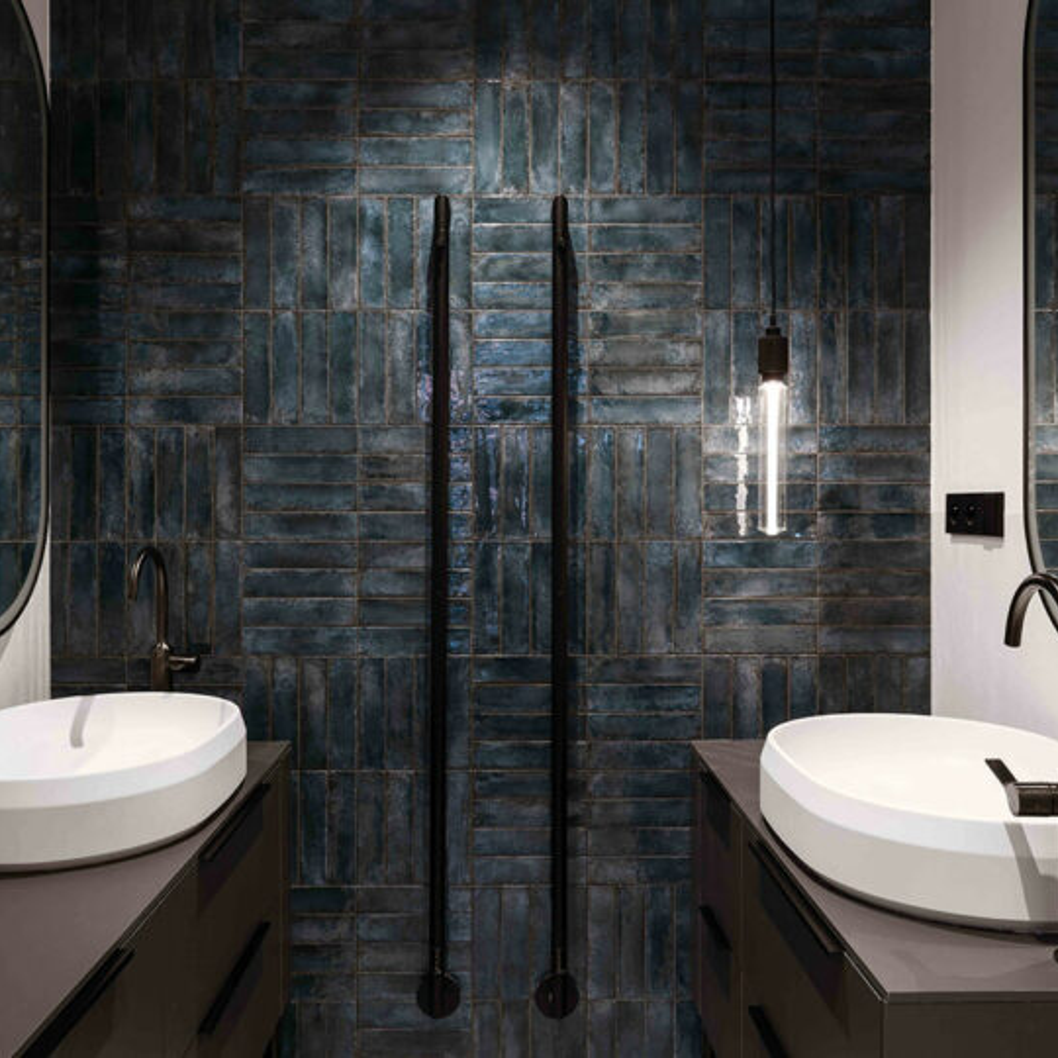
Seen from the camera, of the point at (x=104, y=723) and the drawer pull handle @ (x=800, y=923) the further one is the point at (x=104, y=723).
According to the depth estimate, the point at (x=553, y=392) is 1.71 m from the camera.
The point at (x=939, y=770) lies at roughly 1.41 m from the camera.
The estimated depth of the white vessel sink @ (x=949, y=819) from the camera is 1.02 m.
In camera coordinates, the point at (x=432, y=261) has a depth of 1.72 m.
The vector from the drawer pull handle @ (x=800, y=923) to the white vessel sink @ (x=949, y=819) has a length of 0.23 m.
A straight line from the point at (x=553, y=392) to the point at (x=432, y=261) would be 0.29 m long.
